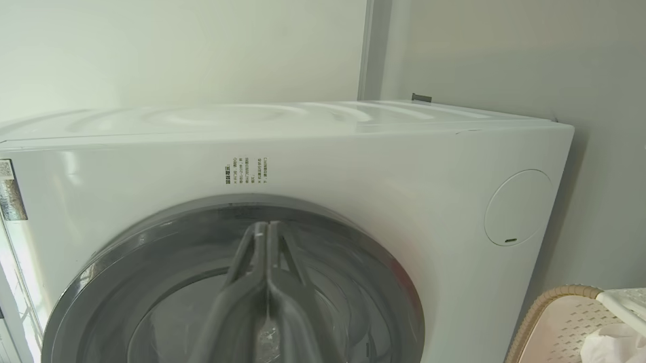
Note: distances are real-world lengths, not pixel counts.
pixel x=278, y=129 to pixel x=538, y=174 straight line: 14 inches
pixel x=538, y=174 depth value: 19 inches
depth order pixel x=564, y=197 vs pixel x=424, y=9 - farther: pixel x=424, y=9
